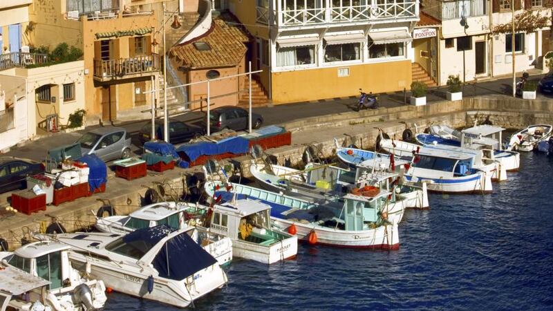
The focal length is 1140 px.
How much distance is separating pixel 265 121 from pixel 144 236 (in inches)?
793

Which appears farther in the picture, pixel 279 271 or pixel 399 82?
pixel 399 82

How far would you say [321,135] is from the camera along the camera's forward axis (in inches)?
2339

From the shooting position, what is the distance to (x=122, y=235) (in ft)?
142

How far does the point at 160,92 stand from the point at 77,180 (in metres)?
15.1

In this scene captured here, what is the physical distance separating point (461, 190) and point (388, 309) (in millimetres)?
14202

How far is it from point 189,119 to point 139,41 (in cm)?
502

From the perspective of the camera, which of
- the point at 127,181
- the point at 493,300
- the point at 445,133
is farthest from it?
the point at 445,133

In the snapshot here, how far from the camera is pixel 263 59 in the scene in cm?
6494

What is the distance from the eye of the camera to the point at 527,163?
5803cm

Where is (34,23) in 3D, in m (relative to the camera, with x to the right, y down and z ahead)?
(-12.98, -7.05, 60.81)

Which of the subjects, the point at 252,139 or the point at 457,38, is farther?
the point at 457,38

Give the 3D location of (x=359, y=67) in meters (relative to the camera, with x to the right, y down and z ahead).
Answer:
(4.83, -5.11, 65.81)

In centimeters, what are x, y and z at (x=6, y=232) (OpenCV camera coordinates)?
(-1043, 298, 4388)

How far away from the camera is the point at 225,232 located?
45.2 metres

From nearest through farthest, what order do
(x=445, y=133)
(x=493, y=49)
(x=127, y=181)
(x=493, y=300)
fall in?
(x=493, y=300) → (x=127, y=181) → (x=445, y=133) → (x=493, y=49)

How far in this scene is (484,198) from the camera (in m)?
52.6

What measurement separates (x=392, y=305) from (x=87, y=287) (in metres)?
10.8

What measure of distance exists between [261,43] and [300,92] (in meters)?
3.54

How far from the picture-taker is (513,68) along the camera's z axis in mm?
66562

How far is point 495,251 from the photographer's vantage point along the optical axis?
4550 cm

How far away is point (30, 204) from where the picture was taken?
4581 centimetres
